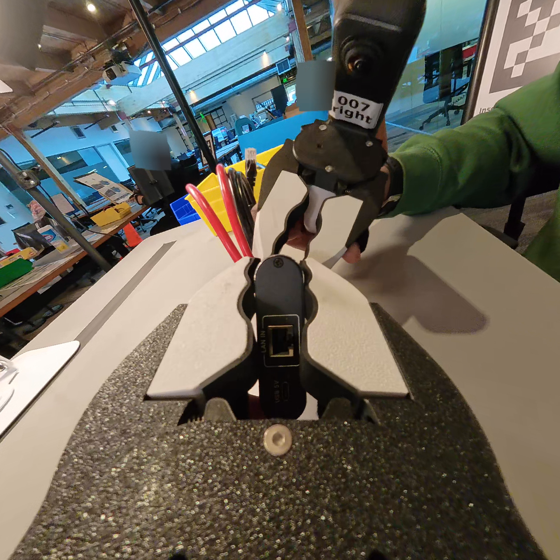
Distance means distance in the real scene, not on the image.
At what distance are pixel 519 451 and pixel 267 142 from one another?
0.996 metres

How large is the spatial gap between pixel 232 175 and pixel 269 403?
153 mm

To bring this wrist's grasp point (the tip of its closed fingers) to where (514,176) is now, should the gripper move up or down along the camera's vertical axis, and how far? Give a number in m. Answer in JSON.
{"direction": "up", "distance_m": 0.117}

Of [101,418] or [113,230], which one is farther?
[113,230]

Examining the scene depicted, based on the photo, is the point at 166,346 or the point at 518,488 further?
the point at 518,488

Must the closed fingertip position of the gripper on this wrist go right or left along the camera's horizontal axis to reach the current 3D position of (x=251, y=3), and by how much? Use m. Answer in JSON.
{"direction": "left", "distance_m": 0.550}

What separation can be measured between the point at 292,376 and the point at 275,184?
0.139m

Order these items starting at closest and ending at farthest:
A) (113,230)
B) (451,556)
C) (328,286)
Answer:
(451,556) → (328,286) → (113,230)

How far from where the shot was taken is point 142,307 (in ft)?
1.323

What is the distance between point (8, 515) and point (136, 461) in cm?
29.2

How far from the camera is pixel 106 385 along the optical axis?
0.064 m

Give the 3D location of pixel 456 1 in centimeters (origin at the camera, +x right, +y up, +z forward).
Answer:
(177.0, 280.2, 236.2)

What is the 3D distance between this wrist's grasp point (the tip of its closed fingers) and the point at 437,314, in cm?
15.4

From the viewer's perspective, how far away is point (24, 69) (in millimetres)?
4542

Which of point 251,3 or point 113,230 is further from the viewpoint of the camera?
point 251,3

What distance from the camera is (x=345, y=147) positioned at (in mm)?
187

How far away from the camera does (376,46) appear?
0.124 m

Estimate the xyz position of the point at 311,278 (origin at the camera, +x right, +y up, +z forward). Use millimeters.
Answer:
(14, 1, 109)

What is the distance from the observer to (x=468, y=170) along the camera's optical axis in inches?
10.91

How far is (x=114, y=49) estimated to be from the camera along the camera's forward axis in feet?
14.970

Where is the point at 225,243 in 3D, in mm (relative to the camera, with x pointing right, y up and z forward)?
(-41, 27, 176)

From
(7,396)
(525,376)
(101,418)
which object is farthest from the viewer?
(7,396)

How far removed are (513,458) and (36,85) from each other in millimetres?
8184

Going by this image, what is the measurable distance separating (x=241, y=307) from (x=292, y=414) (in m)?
0.057

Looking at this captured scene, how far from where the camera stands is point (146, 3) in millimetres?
4033

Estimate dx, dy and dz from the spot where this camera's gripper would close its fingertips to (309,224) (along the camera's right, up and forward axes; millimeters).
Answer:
(28, 43, 78)

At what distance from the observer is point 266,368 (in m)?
0.105
